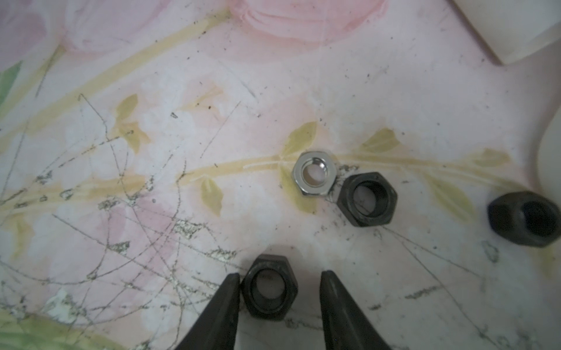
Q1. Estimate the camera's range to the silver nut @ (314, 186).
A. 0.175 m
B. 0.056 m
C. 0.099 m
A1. C

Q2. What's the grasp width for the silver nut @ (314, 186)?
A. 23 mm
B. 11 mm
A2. A

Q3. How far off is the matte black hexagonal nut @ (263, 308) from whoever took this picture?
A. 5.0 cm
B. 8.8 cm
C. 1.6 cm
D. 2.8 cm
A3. B

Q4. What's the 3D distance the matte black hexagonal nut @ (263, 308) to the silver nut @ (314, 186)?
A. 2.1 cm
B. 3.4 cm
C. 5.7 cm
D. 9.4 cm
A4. C

